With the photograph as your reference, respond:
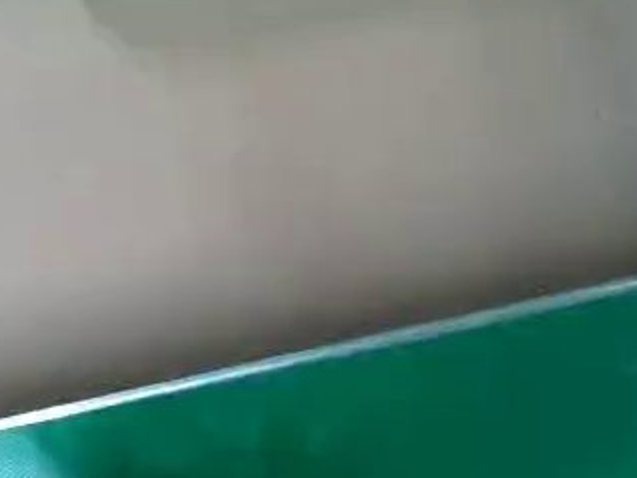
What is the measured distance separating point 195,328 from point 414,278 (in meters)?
0.069

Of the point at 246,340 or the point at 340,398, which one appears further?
the point at 246,340

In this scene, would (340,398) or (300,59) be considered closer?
(340,398)

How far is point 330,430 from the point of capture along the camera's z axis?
0.173m

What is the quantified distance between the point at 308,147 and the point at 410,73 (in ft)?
0.124

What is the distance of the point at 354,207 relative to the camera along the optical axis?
247 mm

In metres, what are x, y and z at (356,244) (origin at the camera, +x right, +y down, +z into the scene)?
(0.011, 0.002, 0.246)

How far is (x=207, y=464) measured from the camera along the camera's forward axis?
171mm

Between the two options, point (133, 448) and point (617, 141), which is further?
point (617, 141)

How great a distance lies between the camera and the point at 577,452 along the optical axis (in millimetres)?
175

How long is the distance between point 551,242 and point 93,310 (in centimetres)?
14.2

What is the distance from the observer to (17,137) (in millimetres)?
245

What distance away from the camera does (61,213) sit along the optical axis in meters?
0.244

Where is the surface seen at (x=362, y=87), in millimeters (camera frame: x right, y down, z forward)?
(12, -46, 250)

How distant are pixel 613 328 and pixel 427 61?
0.356 ft

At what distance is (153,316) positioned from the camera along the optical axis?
0.792 ft

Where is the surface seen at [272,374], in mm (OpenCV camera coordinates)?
(-10, 30, 172)

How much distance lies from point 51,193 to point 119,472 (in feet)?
0.356

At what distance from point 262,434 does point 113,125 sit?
12.1 cm

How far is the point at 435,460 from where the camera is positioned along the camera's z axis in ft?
0.571

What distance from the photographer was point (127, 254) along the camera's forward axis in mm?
243
